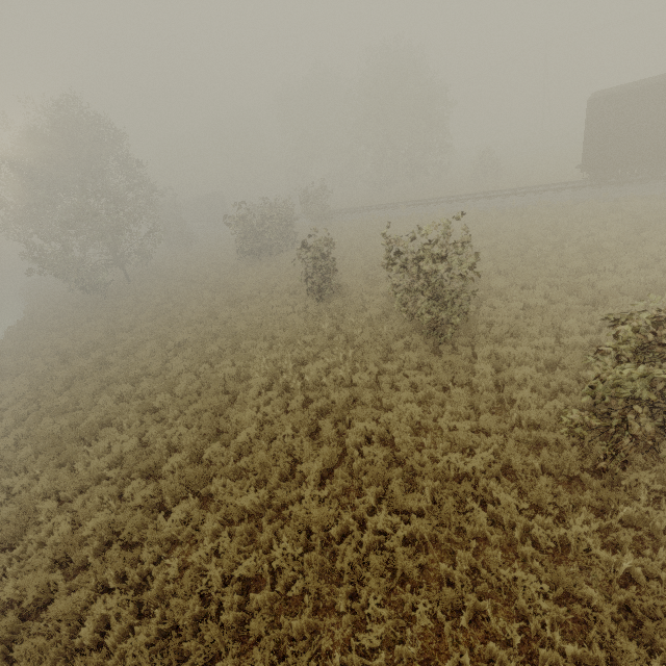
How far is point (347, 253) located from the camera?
23.1 meters

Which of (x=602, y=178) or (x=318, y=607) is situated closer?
(x=318, y=607)

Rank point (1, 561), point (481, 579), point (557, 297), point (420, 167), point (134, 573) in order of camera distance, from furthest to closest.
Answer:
point (420, 167) > point (557, 297) > point (1, 561) > point (134, 573) > point (481, 579)

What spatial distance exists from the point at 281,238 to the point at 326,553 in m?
24.2

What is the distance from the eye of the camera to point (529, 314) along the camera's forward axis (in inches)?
423

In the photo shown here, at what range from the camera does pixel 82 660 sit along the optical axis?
17.5 ft

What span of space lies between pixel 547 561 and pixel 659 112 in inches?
894

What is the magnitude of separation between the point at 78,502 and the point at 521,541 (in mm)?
10316

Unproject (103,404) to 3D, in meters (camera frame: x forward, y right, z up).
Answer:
(13.16, -9.07, -2.82)

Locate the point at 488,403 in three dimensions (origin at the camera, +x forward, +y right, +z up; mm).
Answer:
(8117, 3792, -1712)

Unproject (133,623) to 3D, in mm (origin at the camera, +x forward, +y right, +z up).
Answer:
(5891, -3525, -5145)

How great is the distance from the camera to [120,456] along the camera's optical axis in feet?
32.9

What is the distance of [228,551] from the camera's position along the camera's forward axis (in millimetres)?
6477

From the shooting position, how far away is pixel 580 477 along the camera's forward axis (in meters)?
6.33

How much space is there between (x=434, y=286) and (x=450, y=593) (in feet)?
23.6

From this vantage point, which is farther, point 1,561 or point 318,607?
point 1,561

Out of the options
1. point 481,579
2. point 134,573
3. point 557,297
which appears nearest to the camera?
point 481,579

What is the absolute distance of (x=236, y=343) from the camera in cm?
1484

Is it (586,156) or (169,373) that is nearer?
(169,373)

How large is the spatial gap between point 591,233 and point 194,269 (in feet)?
94.8
